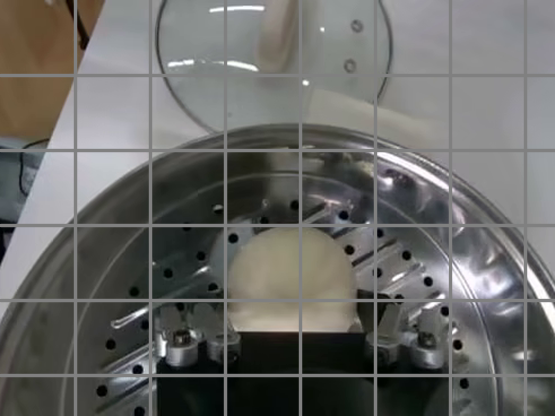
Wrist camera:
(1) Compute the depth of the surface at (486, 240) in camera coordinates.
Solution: 0.204 m
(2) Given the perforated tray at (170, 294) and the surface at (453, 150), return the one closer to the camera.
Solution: the perforated tray at (170, 294)
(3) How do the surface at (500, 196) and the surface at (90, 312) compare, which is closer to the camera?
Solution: the surface at (90, 312)
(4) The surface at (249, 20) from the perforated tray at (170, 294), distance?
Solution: 0.354 m
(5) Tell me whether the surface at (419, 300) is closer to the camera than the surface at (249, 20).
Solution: yes
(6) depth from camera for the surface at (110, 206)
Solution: 0.192 m
